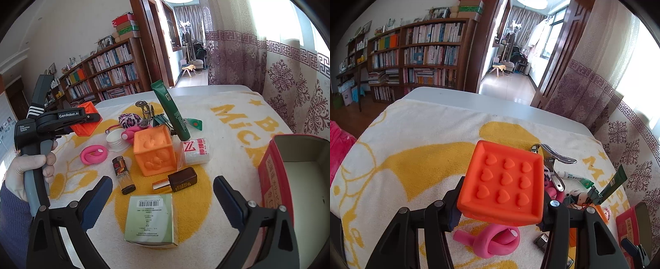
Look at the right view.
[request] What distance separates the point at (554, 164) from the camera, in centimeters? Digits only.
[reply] 26.1
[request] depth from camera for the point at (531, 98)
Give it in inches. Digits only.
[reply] 98.3
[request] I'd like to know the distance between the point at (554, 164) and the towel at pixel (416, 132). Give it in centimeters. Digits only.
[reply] 30.7
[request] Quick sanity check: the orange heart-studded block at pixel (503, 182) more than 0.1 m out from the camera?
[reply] no
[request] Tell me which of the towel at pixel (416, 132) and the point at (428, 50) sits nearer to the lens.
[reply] towel at pixel (416, 132)
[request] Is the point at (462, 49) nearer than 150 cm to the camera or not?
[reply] yes
